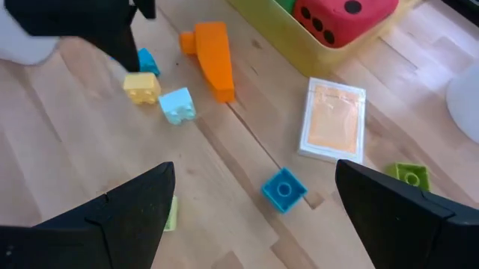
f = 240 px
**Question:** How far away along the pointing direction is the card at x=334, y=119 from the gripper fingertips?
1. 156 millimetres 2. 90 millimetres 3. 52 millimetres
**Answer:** 1

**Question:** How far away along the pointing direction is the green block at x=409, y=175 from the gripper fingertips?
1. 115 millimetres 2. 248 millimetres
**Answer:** 1

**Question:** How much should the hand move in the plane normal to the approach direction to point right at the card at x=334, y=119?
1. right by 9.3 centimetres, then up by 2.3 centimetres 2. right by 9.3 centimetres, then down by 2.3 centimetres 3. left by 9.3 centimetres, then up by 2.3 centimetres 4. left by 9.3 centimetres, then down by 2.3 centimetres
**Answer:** 2

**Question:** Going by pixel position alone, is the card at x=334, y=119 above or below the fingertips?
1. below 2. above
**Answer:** 2

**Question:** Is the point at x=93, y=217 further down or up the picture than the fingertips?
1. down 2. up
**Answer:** 1

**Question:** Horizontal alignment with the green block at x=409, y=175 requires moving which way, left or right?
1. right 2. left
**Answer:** 1

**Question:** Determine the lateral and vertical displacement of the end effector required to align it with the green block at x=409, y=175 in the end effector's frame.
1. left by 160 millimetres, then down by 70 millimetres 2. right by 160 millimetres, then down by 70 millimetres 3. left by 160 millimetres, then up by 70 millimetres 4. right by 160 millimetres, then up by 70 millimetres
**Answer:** 2

